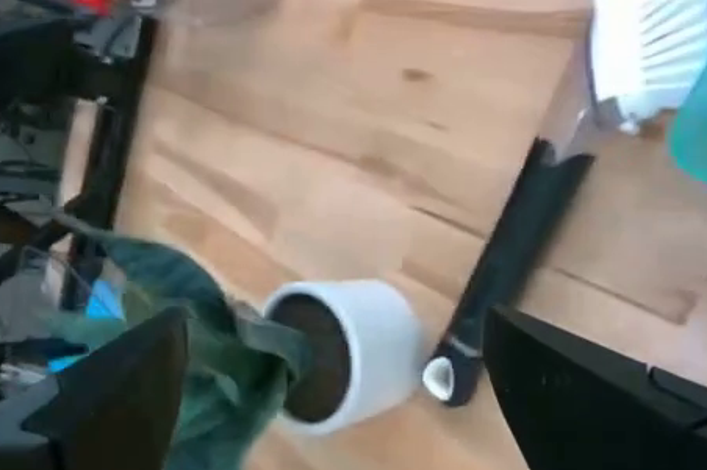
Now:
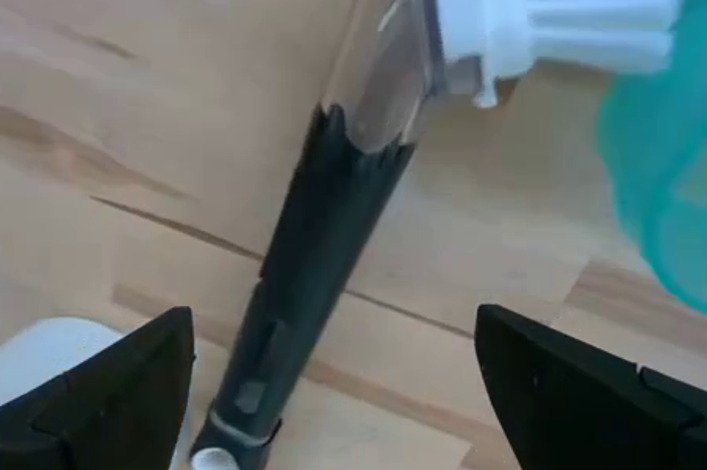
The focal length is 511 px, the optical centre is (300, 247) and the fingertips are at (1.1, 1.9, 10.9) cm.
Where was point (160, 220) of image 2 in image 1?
[442, 219]
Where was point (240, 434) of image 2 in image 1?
[463, 347]
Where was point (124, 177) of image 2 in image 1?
[427, 193]
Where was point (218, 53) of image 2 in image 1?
[490, 126]
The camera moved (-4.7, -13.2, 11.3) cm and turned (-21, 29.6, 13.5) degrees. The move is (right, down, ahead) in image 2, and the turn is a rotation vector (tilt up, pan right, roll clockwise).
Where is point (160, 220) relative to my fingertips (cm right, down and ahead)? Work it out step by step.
Match in image 1: (442, 219)
Lens distortion: small
With the camera's turn undone = (442, 219) rotated by (21, -29.6, -13.5) degrees = (135, 12)
Disparity in y = 12 - 220 = -208 px
Pixels from centre = 12 - 247 = -235 px
Depth = (focal length · move down - pixels from centre · move ahead) / disparity = (511 · (-13.2) - (-235) · 11.3) / (-208) = (-6745.2 - (-2655.5)) / (-208) = -4089.7 / (-208) = 19.7 cm
Right of the camera = (x - centre x) · depth / focal length = (160 - 300) · 19.7 / 511 = -5.4 cm
Down from the camera = (y - centre y) · depth / focal length = (220 - 247) · 19.7 / 511 = -1.0 cm
Offset = (right, down, depth) - fingertips = (-5.4, -1.0, 19.7) - (1.1, 1.9, 10.9) = (-6.5, -2.9, 8.8) cm
Between the fingers? no
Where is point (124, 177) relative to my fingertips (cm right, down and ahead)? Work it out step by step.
Match in image 1: (427, 193)
Lens distortion: small
With the camera's turn undone = (427, 193) rotated by (21, -29.6, -13.5) degrees = (111, -18)
Disparity in y = -18 - 177 = -195 px
Pixels from centre = -18 - 247 = -265 px
Depth = (focal length · move down - pixels from centre · move ahead) / disparity = (511 · (-13.2) - (-265) · 11.3) / (-195) = (-6745.2 - (-2994.5)) / (-195) = -3750.7 / (-195) = 19.2 cm
Right of the camera = (x - centre x) · depth / focal length = (124 - 300) · 19.2 / 511 = -6.6 cm
Down from the camera = (y - centre y) · depth / focal length = (177 - 247) · 19.2 / 511 = -2.6 cm
Offset = (right, down, depth) - fingertips = (-6.6, -2.6, 19.2) - (1.1, 1.9, 10.9) = (-7.7, -4.5, 8.3) cm
Between the fingers? no
